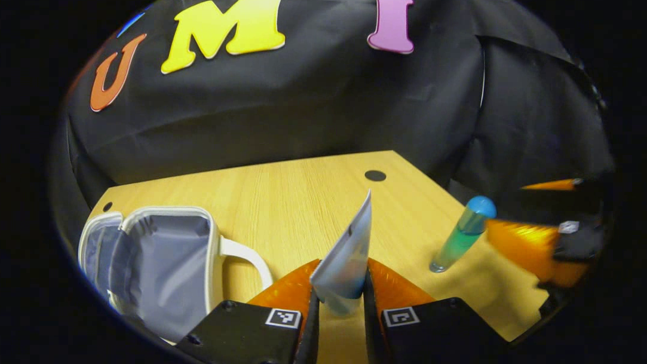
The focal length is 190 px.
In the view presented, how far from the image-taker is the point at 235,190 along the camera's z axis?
0.400 m

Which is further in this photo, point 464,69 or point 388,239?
point 464,69

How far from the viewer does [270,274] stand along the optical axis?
199mm

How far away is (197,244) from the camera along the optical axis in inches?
9.56

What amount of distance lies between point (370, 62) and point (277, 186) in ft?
1.381

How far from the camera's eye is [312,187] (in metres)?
0.400

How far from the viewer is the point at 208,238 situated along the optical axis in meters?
0.252

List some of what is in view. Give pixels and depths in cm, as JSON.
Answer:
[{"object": "pale wooden table", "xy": [297, 189], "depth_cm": 39.6}]

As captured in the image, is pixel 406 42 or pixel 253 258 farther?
pixel 406 42

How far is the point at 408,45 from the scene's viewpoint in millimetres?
357

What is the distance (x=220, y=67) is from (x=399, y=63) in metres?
0.466

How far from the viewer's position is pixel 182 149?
0.410m

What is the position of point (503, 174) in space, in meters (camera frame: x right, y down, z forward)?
(0.624, -0.026, 0.436)

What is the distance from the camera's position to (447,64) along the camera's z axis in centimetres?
39.6

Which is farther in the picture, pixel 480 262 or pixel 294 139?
pixel 294 139

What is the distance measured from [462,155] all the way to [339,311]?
719mm

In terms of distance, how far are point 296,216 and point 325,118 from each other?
0.291 m

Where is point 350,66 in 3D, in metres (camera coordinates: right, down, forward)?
(0.060, -0.326, 0.387)
